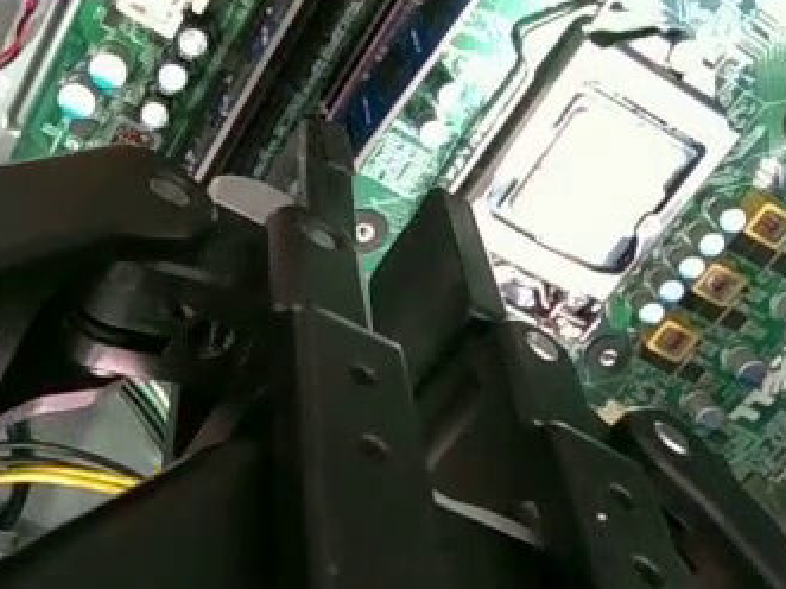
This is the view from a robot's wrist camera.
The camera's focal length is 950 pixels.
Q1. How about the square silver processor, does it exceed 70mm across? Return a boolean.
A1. false

